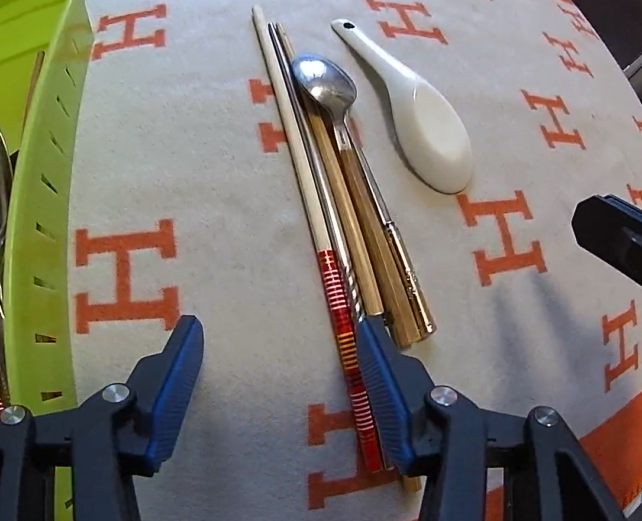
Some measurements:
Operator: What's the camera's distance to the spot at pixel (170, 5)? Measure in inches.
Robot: Around 6.8in.
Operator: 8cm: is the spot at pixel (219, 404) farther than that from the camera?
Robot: yep
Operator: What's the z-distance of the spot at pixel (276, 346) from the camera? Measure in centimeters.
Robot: Looks like 13.7cm.
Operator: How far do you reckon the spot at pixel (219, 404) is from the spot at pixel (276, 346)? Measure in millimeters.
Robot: Close to 32mm.
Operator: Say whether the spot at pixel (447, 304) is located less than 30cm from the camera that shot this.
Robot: yep
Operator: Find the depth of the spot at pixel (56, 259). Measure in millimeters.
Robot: Roughly 118mm from the viewpoint.
